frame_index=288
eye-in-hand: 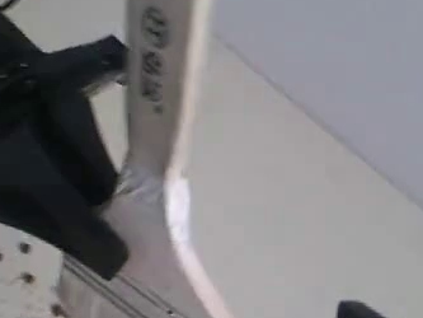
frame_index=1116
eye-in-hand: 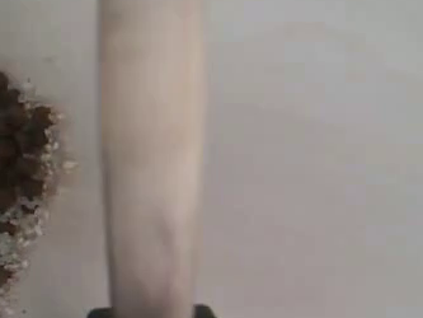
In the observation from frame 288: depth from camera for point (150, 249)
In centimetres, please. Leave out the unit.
20.9
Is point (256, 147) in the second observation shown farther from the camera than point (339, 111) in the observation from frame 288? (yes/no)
No.
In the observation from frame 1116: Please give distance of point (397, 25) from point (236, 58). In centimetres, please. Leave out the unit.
4.1
